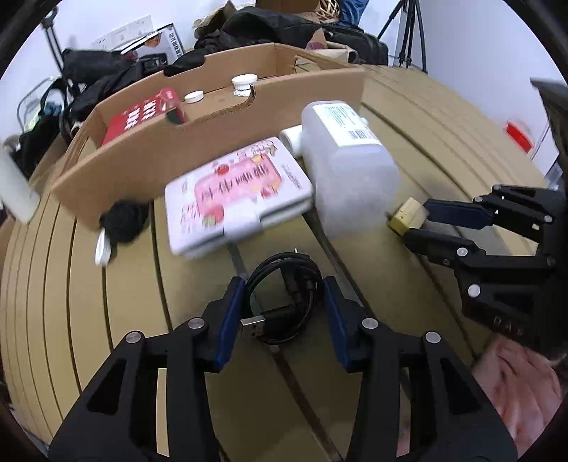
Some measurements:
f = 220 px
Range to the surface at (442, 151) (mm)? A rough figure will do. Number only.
209

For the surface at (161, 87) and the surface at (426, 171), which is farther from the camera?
surface at (161, 87)

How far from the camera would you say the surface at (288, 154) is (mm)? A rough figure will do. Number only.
158

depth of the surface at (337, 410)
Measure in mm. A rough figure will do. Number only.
87

